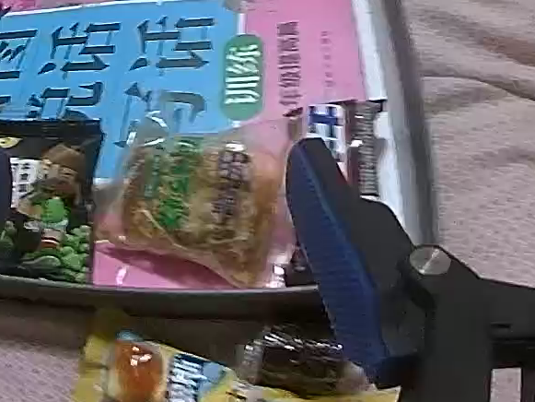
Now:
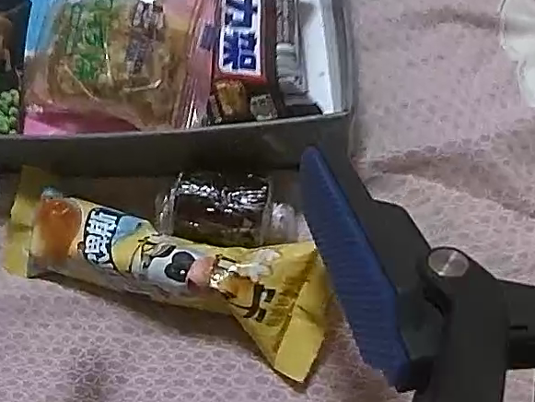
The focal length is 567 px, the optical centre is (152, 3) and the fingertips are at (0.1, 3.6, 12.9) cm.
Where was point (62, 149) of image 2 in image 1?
[144, 297]
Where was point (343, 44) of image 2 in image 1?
[422, 188]
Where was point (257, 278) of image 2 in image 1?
out of view
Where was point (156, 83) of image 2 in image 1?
[242, 236]
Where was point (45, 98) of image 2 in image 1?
[117, 233]
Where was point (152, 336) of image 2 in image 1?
out of view
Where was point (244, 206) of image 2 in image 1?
[328, 357]
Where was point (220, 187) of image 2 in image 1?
[305, 339]
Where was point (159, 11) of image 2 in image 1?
[247, 162]
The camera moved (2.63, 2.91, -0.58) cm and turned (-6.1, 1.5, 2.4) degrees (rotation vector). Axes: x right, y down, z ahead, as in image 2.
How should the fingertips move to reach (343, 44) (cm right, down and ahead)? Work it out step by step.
Same point in image 1: (422, 188)
Lens distortion: too large to triangulate
Depth ~ 17.8 cm
Right of the camera ~ 6.3 cm
Down from the camera ~ 1.4 cm
From the fingertips = (right, down, depth) - fingertips = (6.3, 1.4, 17.8) - (0.1, 3.6, 12.9) = (6.2, -2.2, 4.9) cm
Between the fingers? no
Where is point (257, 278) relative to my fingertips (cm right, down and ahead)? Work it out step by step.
Same point in image 1: out of view, so can't triangulate
Depth ~ 13.3 cm
Right of the camera ~ 2.7 cm
Down from the camera ~ 7.1 cm
From the fingertips = (right, down, depth) - fingertips = (2.7, 7.1, 13.3) - (0.1, 3.6, 12.9) = (2.6, 3.5, 0.4) cm
Between the fingers? no
